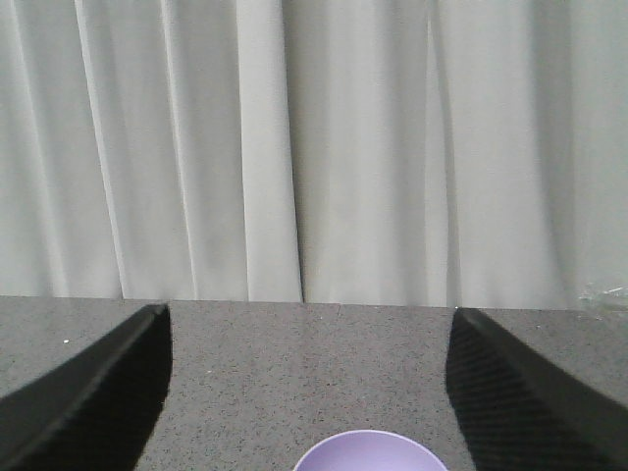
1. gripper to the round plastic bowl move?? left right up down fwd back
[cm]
right by 4.2 cm, down by 28.6 cm, forward by 23.9 cm
